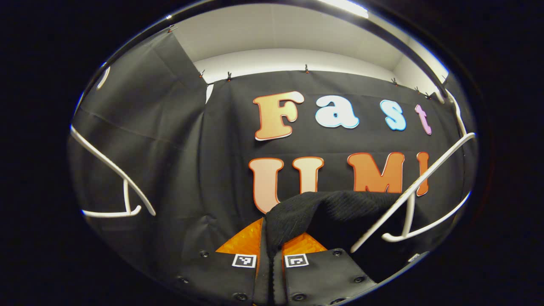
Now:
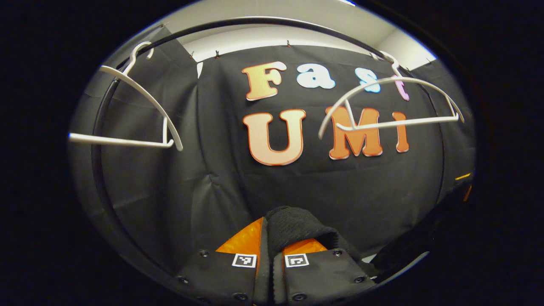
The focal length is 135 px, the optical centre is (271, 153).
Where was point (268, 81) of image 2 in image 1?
[282, 117]
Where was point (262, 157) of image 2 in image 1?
[267, 208]
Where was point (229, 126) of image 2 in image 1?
[233, 166]
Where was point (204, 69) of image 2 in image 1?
[213, 93]
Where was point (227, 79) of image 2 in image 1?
[236, 108]
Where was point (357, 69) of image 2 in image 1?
[382, 102]
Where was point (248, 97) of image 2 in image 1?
[257, 137]
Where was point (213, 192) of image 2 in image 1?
[209, 233]
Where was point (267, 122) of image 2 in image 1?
[277, 169]
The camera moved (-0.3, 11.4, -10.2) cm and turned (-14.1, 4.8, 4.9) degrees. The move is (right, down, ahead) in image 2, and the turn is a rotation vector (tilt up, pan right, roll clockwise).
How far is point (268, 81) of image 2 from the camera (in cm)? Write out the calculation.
Match in image 1: (282, 117)
Lens distortion: too large to triangulate
Estimated depth: about 70.7 cm
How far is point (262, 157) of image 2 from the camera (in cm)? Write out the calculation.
Match in image 1: (267, 208)
Lens distortion: too large to triangulate
Estimated depth: about 71.2 cm
